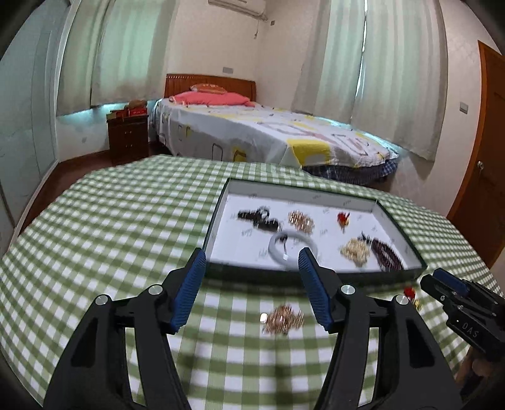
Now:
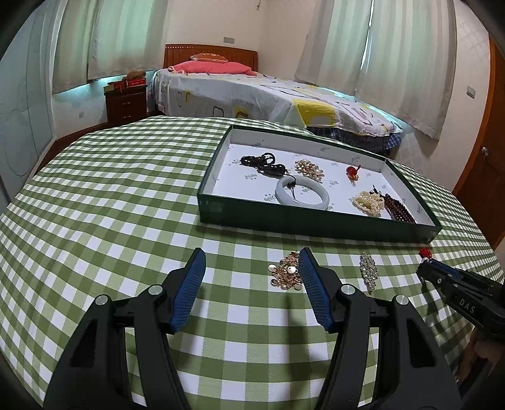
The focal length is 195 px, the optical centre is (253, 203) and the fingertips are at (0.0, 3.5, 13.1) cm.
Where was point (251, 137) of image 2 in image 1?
[247, 189]
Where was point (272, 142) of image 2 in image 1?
[267, 193]
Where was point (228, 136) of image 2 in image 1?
[226, 189]
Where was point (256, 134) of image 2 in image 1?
[252, 186]
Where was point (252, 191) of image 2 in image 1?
[248, 249]
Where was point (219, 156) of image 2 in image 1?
[218, 211]
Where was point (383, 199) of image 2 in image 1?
[370, 245]
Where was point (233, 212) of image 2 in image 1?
[231, 270]
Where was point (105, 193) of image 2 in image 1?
[115, 244]
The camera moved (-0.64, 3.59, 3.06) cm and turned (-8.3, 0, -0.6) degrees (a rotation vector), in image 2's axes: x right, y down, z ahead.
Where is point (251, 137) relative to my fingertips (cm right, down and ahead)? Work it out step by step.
Same point in image 1: (247, 189)
Lens distortion: too large to triangulate
Estimated depth ≈ 33.4 cm
Right of the camera ≈ -0.4 cm
Down from the camera ≈ -11.8 cm
Offset = (right, down, depth) - fingertips = (-0.4, -11.8, 33.4) - (0.0, 3.5, 13.1) = (-0.4, -15.3, 20.3) cm
Between the fingers? no
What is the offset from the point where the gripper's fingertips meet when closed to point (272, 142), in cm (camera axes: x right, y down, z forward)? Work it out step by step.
Same point in image 1: (267, 193)
Lens distortion: too large to triangulate
Estimated depth ≈ 33.7 cm
Right of the camera ≈ 3.5 cm
Down from the camera ≈ -11.0 cm
Offset = (right, down, depth) - fingertips = (3.5, -11.0, 33.7) - (0.0, 3.5, 13.1) = (3.5, -14.5, 20.6) cm
Between the fingers? no
